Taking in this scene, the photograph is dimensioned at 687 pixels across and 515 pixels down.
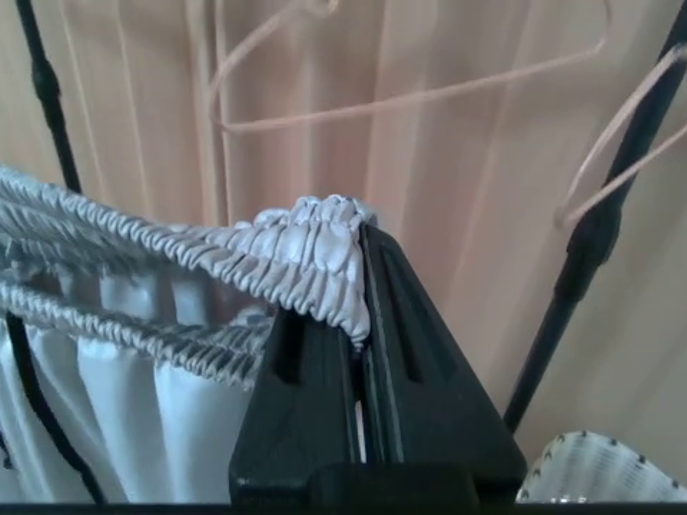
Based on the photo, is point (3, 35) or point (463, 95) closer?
point (463, 95)

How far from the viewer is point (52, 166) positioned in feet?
3.519

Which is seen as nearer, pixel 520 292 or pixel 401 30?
pixel 401 30

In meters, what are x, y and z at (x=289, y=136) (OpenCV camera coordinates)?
(-0.097, -0.215, 0.821)

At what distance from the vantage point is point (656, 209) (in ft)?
2.330

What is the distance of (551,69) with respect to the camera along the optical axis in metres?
0.652

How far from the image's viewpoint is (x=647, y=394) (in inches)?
34.63

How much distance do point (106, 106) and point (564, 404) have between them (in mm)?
1094

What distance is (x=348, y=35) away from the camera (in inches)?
27.61

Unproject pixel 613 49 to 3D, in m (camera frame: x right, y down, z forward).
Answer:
(0.347, -0.269, 0.620)

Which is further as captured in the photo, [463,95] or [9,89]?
[9,89]

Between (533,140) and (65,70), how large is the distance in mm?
871

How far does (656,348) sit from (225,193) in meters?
0.835

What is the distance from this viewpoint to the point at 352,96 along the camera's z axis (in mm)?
750

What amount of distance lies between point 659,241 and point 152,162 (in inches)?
36.08

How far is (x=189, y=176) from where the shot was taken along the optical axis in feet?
3.044

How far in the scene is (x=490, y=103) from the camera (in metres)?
0.697

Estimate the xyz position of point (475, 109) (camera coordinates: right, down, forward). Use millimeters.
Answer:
(195, -221, 707)

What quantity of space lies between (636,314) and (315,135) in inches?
24.40

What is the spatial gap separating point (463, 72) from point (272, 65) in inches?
11.93

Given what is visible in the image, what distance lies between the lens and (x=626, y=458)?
0.633 m
